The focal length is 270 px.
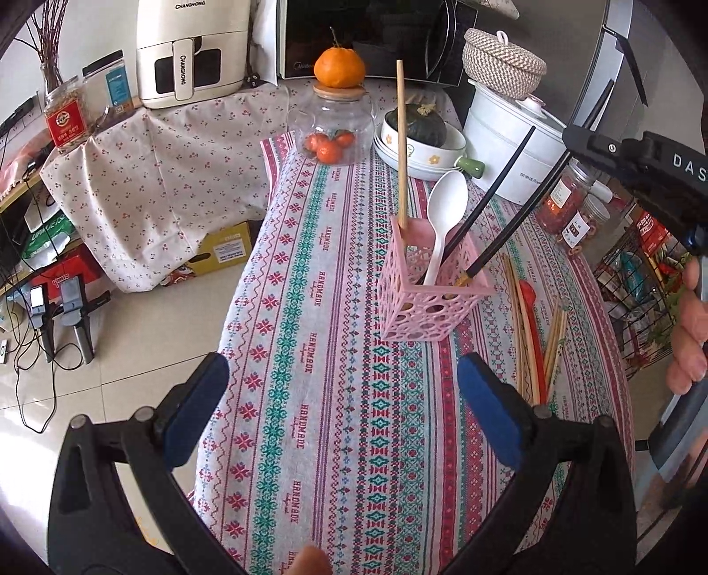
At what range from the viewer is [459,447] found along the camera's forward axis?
199mm

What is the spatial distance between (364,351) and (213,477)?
183 mm

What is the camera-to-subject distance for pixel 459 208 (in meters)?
0.20

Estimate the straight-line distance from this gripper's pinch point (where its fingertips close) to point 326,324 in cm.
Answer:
13.5

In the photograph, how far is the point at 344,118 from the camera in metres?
0.38

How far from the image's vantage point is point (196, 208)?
53.0 centimetres

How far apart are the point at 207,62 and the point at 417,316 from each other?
528 mm

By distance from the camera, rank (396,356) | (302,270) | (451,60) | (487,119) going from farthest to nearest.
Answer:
(451,60) → (487,119) → (302,270) → (396,356)

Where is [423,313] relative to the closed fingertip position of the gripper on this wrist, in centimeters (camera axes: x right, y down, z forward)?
(6.7, -0.6, 8.4)

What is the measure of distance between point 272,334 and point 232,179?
44.3cm

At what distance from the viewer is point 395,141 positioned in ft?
1.25

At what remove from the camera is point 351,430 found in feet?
0.68

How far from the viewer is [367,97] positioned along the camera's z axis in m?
0.38

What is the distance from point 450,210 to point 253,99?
447mm

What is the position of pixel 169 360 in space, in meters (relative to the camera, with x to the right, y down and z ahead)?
(-0.388, 0.185, 0.503)

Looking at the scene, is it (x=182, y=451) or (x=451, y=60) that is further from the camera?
(x=451, y=60)

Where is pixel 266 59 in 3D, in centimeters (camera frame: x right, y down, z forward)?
(-14.4, -41.8, 38.0)

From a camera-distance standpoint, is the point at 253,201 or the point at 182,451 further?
the point at 253,201

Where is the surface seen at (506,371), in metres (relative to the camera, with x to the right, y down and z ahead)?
(0.181, 0.103, 0.247)

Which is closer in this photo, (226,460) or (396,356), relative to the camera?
(226,460)

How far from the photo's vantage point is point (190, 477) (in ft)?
1.27

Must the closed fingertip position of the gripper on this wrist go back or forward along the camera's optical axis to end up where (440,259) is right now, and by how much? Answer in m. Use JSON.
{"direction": "forward", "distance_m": 0.088}

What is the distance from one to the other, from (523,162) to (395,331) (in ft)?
1.18

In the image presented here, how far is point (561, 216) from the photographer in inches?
14.24

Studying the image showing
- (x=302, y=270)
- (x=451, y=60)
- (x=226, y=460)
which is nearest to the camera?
(x=226, y=460)

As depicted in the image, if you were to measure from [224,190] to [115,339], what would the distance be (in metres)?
0.47

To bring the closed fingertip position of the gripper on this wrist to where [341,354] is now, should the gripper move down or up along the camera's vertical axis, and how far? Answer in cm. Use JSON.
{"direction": "down", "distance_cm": 3.7}
